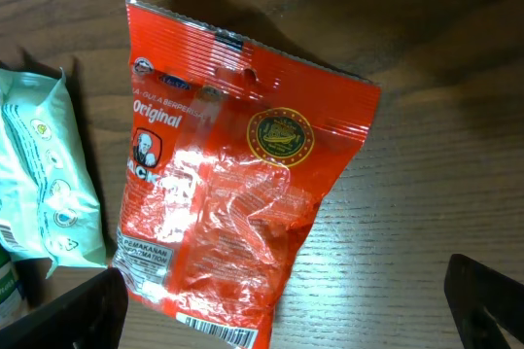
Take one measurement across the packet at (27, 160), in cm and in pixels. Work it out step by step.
Actual size ≈ 12.2 cm
Endpoints: (3, 70), (56, 265)
Size in pixels = sqrt((56 - 3)^2 + (265 - 70)^2) = 202 px
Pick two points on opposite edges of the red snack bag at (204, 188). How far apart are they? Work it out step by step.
Actual size ≈ 13.9 cm
Endpoints: (160, 310), (257, 43)
Size in pixels = sqrt((257 - 160)^2 + (310 - 43)^2) = 284 px
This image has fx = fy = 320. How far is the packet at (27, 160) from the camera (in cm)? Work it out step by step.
Distance = focal length * actual size / size in pixels = 320 * 12.2 / 202 = 19.3 cm
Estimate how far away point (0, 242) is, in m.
0.208
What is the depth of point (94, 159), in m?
0.194
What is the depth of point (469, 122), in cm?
13.6
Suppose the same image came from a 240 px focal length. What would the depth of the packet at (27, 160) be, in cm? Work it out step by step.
Distance = focal length * actual size / size in pixels = 240 * 12.2 / 202 = 14.5 cm
